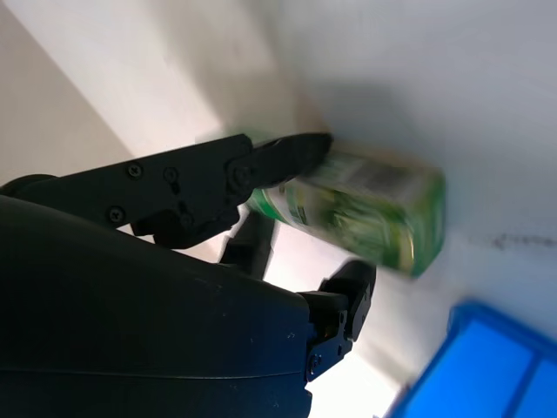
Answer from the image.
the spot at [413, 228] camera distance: 120 mm
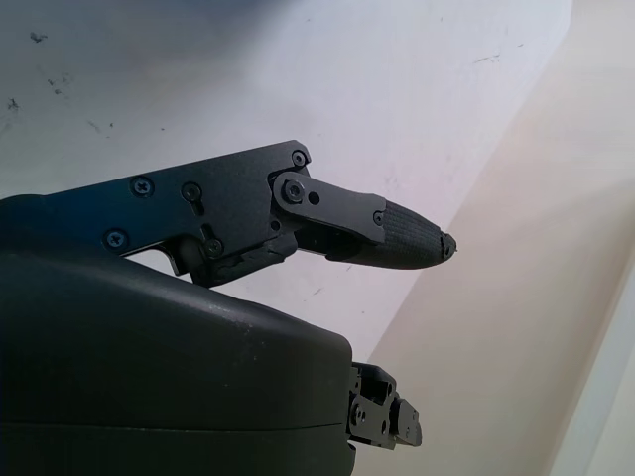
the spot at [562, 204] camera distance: 550 mm
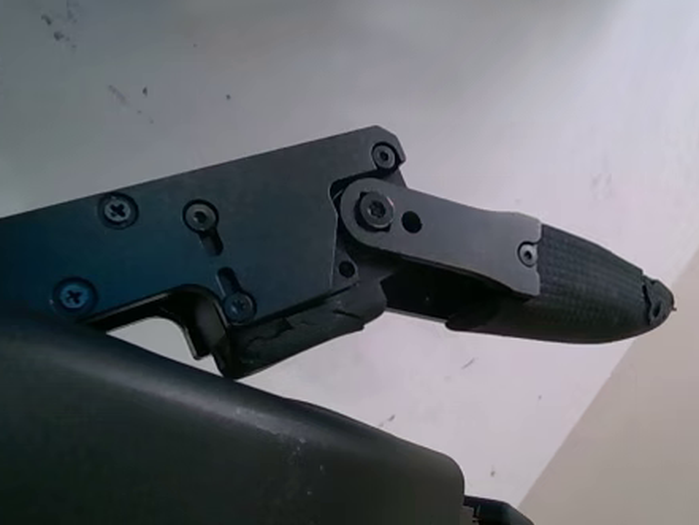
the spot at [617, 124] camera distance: 384 mm
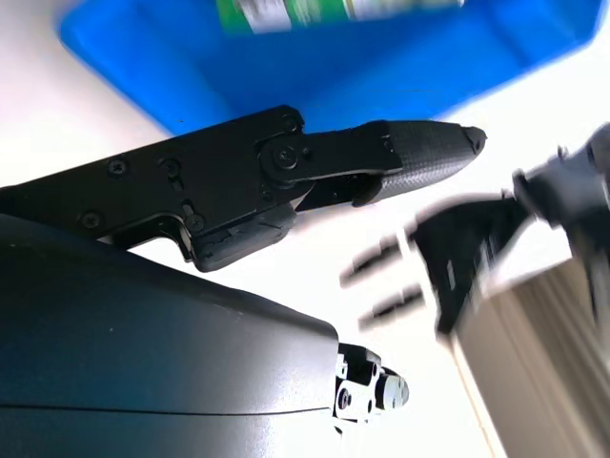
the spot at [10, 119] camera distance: 251 mm
